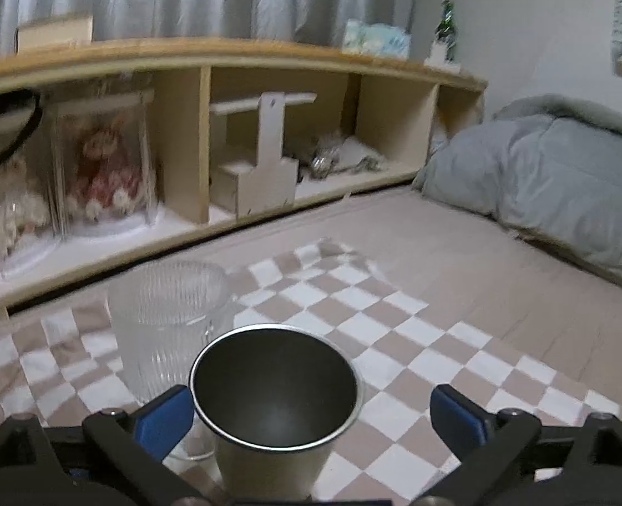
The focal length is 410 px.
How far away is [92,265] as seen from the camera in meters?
0.52

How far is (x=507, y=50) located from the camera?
3.668 ft

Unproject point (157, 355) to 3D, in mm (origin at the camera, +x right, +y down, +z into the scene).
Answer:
(-84, 54, 209)

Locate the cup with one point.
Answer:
[273,412]

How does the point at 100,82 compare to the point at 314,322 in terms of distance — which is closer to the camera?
the point at 314,322

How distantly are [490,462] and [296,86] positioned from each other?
1.02m

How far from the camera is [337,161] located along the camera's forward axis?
36.77 inches

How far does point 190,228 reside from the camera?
0.63 meters

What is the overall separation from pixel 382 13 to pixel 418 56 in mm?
230

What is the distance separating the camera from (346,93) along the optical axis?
1.15 metres

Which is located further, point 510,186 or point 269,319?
point 510,186

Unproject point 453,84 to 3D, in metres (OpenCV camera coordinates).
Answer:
(0.396, -0.482, 1.050)

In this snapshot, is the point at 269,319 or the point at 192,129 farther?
the point at 192,129

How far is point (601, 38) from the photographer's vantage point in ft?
2.91

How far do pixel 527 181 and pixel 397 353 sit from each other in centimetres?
67.3

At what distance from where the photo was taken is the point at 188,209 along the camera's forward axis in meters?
0.65

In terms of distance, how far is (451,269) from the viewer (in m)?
0.69

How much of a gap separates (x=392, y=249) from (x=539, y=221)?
1.232 ft
